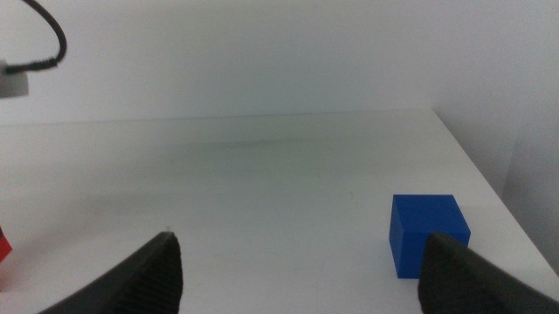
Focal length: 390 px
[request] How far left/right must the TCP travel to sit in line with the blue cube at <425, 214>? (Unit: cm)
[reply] The lateral offset of the blue cube at <425, 214> from the gripper fingertips is 11.3 cm right.
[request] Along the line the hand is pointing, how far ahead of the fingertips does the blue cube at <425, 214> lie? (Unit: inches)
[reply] Looking down the gripper's axis, the fingertips are behind the blue cube at <425, 214> by 7.5 in.
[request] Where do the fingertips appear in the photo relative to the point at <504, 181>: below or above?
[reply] In the photo, the fingertips are below the point at <504, 181>.
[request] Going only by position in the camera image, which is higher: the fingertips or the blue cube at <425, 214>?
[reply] In the camera image, the blue cube at <425, 214> appears higher than the fingertips.
